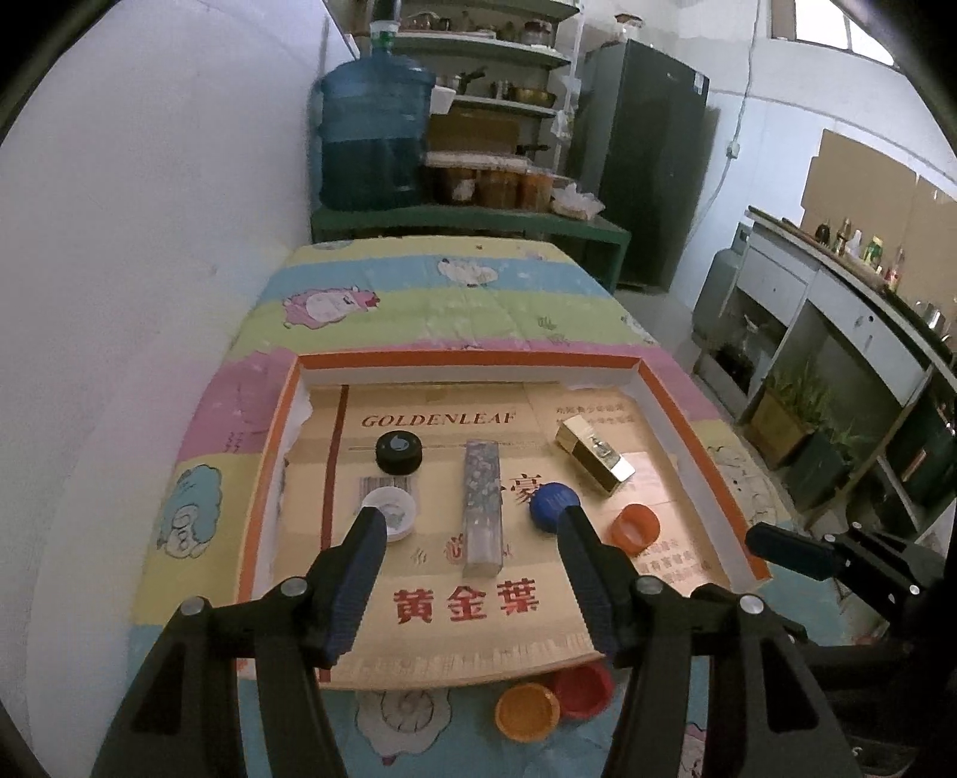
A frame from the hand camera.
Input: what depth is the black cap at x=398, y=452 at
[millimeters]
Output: About 222 mm.
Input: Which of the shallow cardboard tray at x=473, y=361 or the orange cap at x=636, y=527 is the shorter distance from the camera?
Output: The orange cap.
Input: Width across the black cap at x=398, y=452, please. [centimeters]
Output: About 2.9 cm.
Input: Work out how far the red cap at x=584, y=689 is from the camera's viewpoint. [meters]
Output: About 0.138 m.
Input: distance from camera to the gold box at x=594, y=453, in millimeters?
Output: About 235 mm.
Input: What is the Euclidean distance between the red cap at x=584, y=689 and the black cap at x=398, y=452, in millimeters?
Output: About 172 mm.
